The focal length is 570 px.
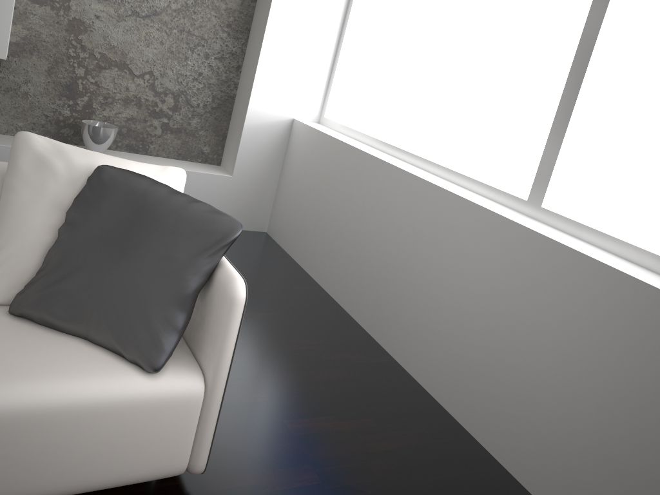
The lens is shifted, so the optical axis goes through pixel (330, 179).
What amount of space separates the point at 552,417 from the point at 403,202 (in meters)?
1.20

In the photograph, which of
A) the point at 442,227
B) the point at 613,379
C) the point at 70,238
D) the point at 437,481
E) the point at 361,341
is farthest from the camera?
the point at 361,341

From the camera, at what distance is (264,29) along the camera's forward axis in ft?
12.5

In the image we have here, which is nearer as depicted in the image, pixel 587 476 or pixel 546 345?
pixel 587 476

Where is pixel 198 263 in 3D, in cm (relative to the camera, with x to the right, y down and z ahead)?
(-37, 23, 157)

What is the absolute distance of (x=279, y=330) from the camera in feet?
9.01

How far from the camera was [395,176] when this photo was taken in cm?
294

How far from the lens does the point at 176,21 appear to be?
12.4 feet

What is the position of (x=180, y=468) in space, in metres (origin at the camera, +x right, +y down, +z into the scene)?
(-0.41, 0.80, 1.57)

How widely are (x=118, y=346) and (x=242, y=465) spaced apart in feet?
1.99

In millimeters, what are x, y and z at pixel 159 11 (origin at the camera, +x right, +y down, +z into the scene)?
(-1115, -1095, 3711)

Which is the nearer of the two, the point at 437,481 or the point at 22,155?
the point at 22,155

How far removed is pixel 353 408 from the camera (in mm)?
2257

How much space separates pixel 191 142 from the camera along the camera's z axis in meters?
4.05

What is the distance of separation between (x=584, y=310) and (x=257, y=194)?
8.51ft

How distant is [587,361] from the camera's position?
190 centimetres

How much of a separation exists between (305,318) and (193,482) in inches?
51.7

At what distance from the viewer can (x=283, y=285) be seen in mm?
3299

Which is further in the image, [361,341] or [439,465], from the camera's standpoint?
[361,341]

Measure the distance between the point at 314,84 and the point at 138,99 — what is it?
121 centimetres

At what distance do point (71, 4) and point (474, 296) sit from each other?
2898 mm

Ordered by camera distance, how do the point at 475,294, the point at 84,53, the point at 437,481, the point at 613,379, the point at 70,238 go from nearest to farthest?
the point at 70,238, the point at 613,379, the point at 437,481, the point at 475,294, the point at 84,53

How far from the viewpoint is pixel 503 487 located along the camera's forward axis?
2.01 m
